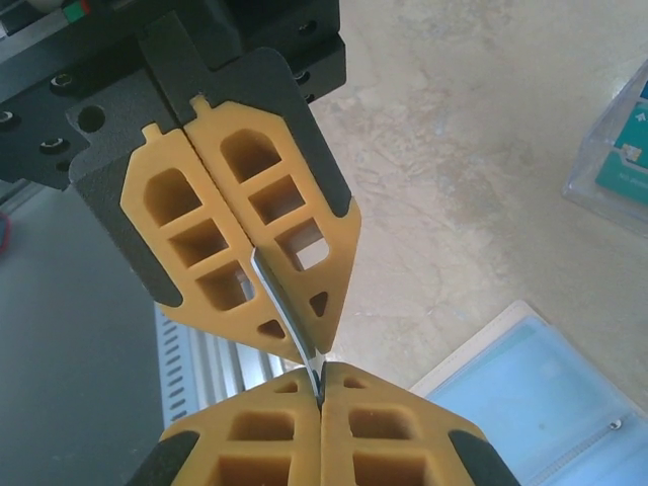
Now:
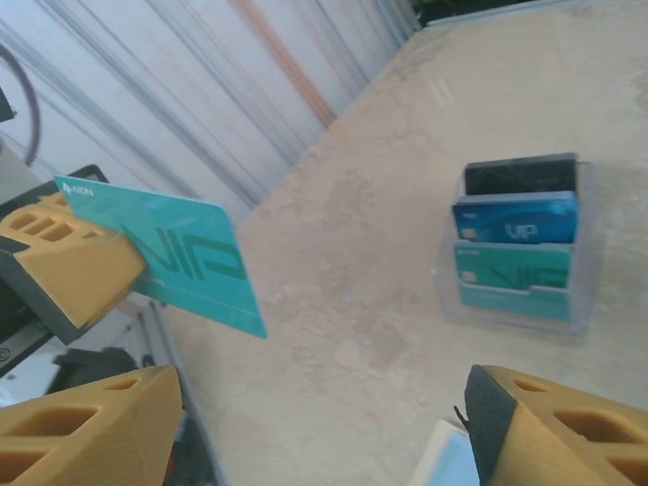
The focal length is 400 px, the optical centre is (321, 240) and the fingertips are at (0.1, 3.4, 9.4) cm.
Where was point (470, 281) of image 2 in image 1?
[630, 160]
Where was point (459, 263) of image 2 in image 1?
[625, 132]
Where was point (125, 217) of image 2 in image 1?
out of view
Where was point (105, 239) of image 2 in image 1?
out of view
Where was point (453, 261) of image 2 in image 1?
[620, 127]
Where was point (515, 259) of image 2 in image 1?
out of view
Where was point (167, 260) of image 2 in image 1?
out of view
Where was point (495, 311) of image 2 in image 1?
[640, 206]
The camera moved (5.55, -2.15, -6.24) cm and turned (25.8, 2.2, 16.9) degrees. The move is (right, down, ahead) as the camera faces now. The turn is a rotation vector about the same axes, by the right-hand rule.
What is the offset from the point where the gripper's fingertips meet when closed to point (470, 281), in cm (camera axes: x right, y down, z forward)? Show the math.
In image 1: (630, 160)
Lens distortion: small
With the camera's turn undone = (630, 160) rotated by (-25.8, -2.2, -16.9) degrees = (588, 260)
Shift in x = 588 - 470 = 118 px
Pixels from centre = 588 - 321 = 267 px
Depth = (focal length * move right - pixels from centre * move ahead) / shift = (400 * 5.55 - 267 * (-6.24)) / 118 = (2220 - (-1666.08)) / 118 = 3886.08 / 118 = 32.9 cm
Right of the camera = (x - centre x) * depth / focal length = (470 - 321) * 32.9 / 400 = 12.3 cm
Down from the camera = (y - centre y) * depth / focal length = (281 - 240) * 32.9 / 400 = 3.4 cm
From the fingertips = (right, down, depth) - fingertips = (12.3, 3.4, 32.9) - (0.1, 3.4, 9.4) = (12.2, 0.0, 23.5) cm
Between the fingers? no
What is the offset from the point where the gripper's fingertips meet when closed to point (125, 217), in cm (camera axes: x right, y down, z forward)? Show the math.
In image 1: out of view, so can't triangulate
Depth: about 13.8 cm
Right of the camera = (x - centre x) * depth / focal length = (125 - 321) * 13.8 / 400 = -6.8 cm
Down from the camera = (y - centre y) * depth / focal length = (217 - 240) * 13.8 / 400 = -0.8 cm
From the fingertips = (right, down, depth) - fingertips = (-6.8, -0.8, 13.8) - (0.1, 3.4, 9.4) = (-6.9, -4.2, 4.4) cm
Between the fingers? no
